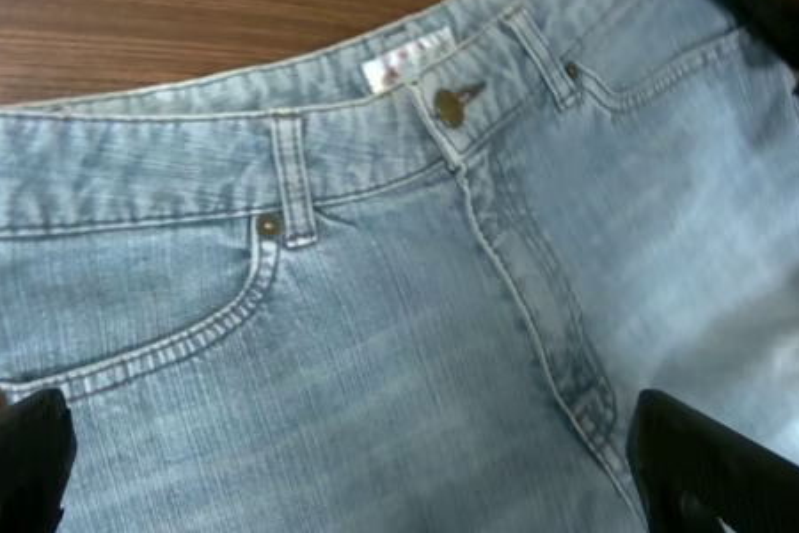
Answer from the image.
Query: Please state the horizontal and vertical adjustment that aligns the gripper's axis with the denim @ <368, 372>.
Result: The in-plane displacement from the gripper axis to the denim @ <368, 372> amounts to 6 mm to the right and 92 mm down.
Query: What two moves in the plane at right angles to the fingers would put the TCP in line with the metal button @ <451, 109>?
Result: I'd say 44 mm to the right and 1 mm up.
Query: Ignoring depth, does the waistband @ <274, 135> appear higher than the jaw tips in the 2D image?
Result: Yep.
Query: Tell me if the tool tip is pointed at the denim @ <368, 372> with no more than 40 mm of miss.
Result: nope
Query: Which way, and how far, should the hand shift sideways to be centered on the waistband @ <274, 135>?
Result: Approximately 32 mm to the left.
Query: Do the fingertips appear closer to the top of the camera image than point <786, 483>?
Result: Yep.
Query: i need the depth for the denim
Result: Roughly 239 mm.
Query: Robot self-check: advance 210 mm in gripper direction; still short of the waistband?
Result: nope
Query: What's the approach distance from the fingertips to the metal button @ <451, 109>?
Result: Estimated 183 mm.
